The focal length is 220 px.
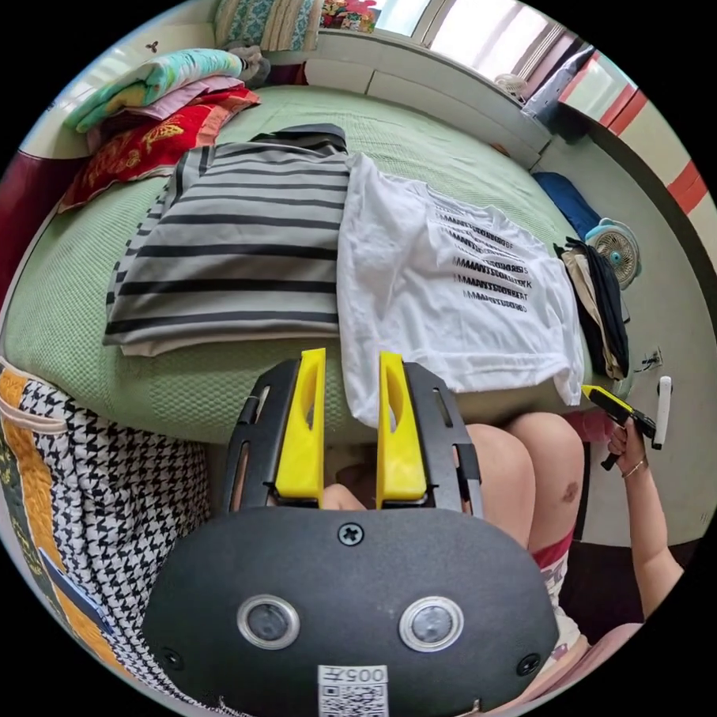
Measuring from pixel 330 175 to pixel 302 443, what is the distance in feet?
1.071

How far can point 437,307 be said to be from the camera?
27.9 centimetres

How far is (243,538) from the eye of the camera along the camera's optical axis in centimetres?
4.1

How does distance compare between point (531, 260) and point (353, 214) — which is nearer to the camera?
point (353, 214)

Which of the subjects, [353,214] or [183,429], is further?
[353,214]

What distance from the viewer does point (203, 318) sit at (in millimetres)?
175

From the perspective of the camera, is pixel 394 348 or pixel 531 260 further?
pixel 531 260

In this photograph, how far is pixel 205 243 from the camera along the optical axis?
0.170m

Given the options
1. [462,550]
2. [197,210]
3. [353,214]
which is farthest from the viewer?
[353,214]

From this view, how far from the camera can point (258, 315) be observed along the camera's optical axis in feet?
0.628

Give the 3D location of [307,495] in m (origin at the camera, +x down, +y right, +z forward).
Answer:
(0.043, -0.016, 0.061)

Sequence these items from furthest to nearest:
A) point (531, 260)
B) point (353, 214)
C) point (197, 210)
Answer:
point (531, 260)
point (353, 214)
point (197, 210)

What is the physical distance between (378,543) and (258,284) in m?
0.222

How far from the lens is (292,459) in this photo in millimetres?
69

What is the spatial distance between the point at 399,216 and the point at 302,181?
134 millimetres

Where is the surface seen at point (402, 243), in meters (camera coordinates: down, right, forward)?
(-0.144, 0.056, 0.256)

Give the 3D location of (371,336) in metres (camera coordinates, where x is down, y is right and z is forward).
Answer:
(-0.023, 0.014, 0.229)

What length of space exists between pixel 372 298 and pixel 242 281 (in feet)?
0.444

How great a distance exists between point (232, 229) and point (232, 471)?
0.729ft

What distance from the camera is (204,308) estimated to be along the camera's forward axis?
0.179m

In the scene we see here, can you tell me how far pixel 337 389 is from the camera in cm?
23.0

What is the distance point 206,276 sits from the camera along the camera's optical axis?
0.175m

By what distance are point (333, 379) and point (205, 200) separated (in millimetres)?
245
